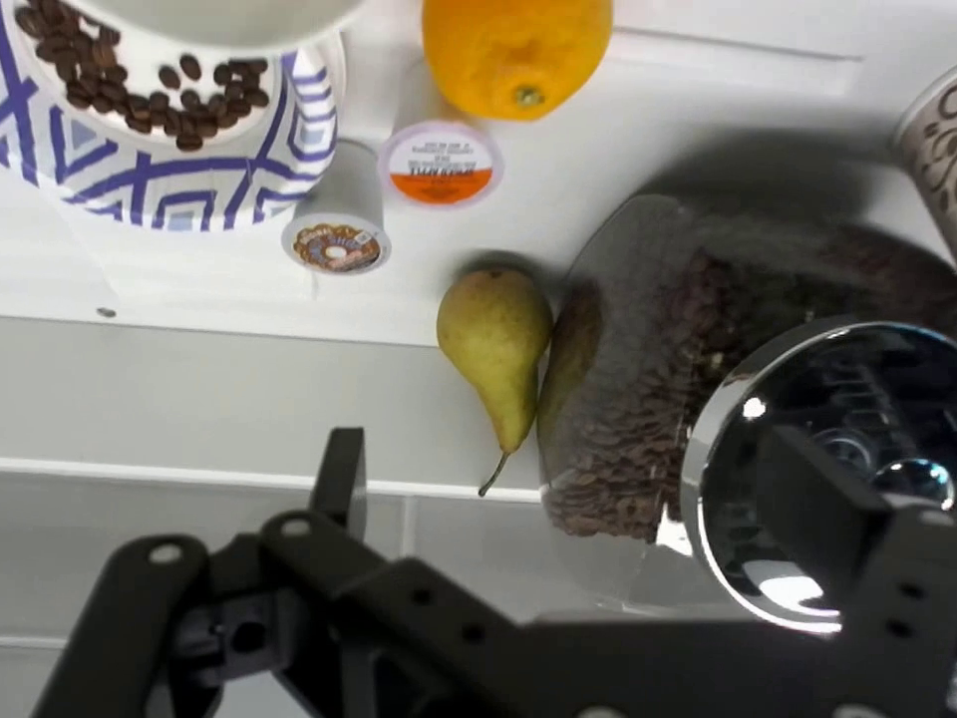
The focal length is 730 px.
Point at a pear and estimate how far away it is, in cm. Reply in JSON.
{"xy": [494, 320], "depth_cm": 40.6}
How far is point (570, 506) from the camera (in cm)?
39.0
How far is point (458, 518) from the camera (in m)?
0.473
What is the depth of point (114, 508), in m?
0.457
